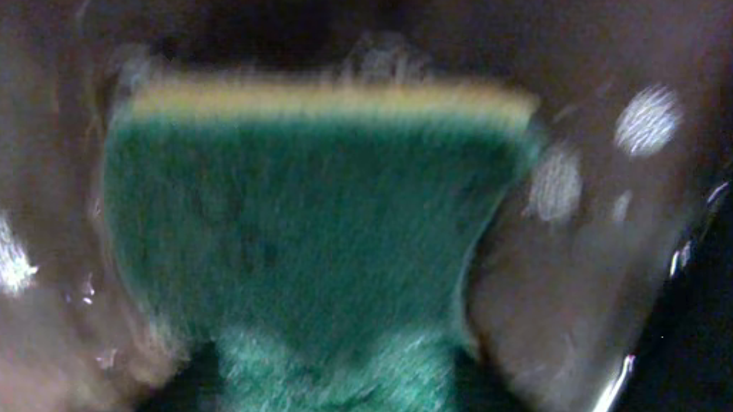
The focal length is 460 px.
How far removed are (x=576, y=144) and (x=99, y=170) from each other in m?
0.097

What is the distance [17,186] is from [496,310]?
0.343ft

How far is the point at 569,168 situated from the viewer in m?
0.103

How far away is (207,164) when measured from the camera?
8.3 centimetres

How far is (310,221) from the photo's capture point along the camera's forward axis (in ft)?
0.292

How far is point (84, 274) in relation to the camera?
90 mm

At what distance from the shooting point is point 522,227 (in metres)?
0.103

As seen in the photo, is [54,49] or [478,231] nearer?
[54,49]

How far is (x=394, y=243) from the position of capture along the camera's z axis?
3.72 inches

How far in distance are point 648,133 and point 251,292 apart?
92 millimetres

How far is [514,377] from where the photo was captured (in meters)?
0.119

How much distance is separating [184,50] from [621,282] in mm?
110

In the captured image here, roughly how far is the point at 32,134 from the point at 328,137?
0.183 feet

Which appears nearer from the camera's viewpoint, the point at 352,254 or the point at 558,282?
the point at 352,254

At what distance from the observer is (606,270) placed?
0.374 feet

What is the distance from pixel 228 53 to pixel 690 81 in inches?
3.81

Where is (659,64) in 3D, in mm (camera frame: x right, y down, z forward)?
(62, -30, 101)

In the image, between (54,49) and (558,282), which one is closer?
(54,49)

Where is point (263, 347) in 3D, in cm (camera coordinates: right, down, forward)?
(-2.2, 2.9, 9.5)

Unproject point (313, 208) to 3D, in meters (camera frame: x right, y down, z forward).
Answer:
(-0.010, 0.001, 0.089)

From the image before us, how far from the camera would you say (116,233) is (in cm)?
8.8
